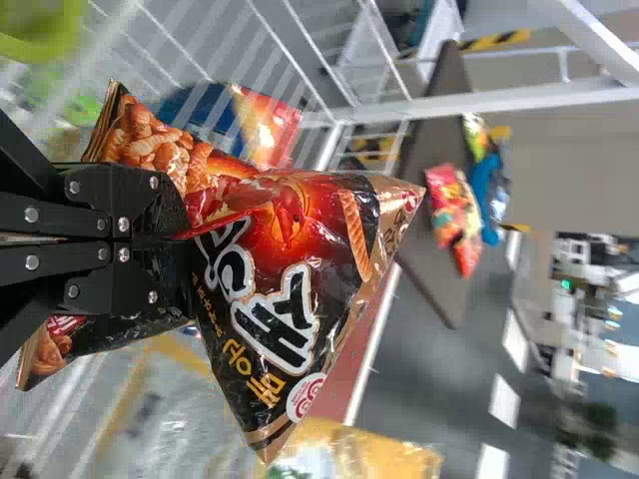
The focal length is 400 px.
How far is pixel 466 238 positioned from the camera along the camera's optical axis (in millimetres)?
1331

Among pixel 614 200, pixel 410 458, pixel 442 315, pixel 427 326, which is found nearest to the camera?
pixel 410 458

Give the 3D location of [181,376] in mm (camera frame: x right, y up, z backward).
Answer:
(-103, -102, -284)

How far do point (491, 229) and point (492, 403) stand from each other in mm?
4434

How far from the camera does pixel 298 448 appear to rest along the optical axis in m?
0.260

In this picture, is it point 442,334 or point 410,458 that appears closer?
point 410,458

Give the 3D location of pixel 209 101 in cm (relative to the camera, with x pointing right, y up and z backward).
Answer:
(-12.2, 14.5, -41.8)

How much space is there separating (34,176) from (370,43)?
2.294 m

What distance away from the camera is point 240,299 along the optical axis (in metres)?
0.147

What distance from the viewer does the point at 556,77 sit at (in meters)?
1.653

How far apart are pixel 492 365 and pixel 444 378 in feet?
5.150

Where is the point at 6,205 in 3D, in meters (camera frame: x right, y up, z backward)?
(-0.071, 0.007, -0.087)

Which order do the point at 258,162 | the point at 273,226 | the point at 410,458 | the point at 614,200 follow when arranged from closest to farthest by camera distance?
the point at 273,226 → the point at 410,458 → the point at 258,162 → the point at 614,200

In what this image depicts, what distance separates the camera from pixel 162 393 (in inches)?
11.09

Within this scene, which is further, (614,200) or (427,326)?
(427,326)

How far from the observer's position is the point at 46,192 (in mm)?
104

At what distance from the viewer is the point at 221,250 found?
0.500 ft

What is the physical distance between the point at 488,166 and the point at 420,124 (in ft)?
1.556

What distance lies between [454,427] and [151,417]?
4451 millimetres

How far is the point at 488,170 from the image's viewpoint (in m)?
1.461

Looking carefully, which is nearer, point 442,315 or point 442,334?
point 442,315

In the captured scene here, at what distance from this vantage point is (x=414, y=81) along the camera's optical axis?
1805mm

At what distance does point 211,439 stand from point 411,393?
3258mm
